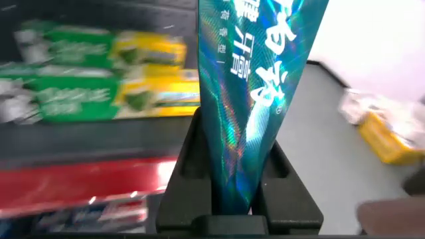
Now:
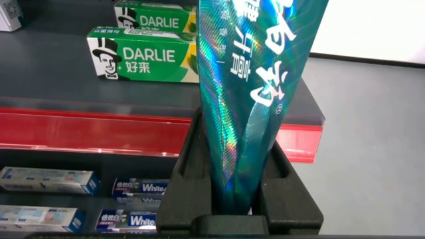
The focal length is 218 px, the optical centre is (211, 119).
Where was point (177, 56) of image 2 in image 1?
[110, 95]
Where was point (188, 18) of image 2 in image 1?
[116, 45]
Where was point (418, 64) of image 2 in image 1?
[312, 65]
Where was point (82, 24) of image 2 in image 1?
out of view
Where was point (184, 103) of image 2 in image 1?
[122, 143]
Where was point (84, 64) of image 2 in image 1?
out of view
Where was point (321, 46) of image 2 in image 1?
hidden
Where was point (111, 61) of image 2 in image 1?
[28, 103]
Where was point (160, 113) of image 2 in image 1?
[96, 157]
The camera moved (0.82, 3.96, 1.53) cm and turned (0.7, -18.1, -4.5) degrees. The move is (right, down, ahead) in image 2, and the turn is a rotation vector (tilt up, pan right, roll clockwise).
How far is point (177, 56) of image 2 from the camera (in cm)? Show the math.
Same point in image 1: (110, 95)
Lens distortion: small
With the camera's turn undone = (110, 95) rotated by (-0.7, 18.1, 4.5) degrees = (187, 95)
Shift in y = 95 - 56 = 39 px
Pixels from centre = 95 - 119 = -24 px
Depth = (focal length * move down - pixels from centre * move ahead) / shift = (218 * 3.96 - (-24) * 1.53) / 39 = (863.28 - (-36.72)) / 39 = 900 / 39 = 23.1 cm
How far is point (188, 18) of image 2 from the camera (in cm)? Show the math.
Same point in image 1: (116, 45)
Lens distortion: small
With the camera's turn undone = (116, 45) rotated by (-0.7, 18.1, 4.5) degrees = (196, 49)
Shift in y = 49 - 18 = 31 px
Pixels from centre = 49 - 119 = -70 px
Depth = (focal length * move down - pixels from centre * move ahead) / shift = (218 * 3.96 - (-70) * 1.53) / 31 = (863.28 - (-107.1)) / 31 = 970.38 / 31 = 31.3 cm
